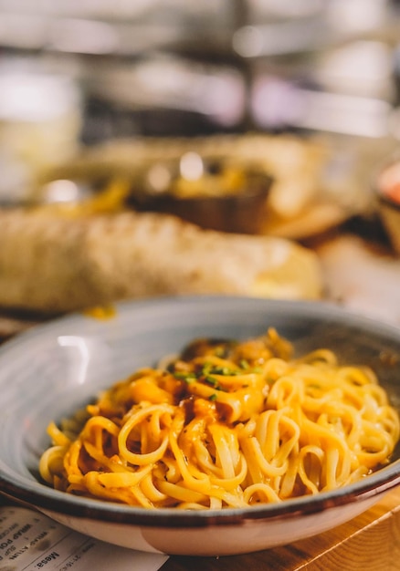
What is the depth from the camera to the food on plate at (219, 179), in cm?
118.7
